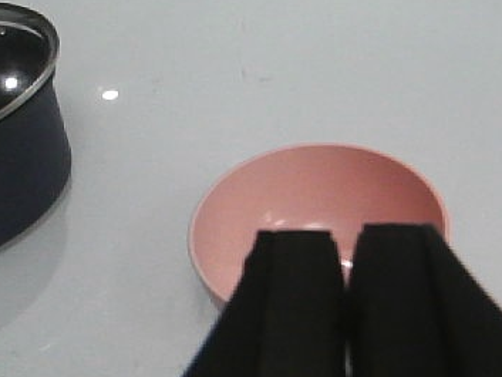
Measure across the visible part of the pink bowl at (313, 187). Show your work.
Physical size ≈ 13.3 cm
Edges: (190, 239), (430, 186)
Apparent size = √((430 − 190)² + (239 − 186)²) = 246 px
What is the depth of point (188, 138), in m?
0.53
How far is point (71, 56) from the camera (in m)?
0.64
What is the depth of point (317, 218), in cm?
42.0
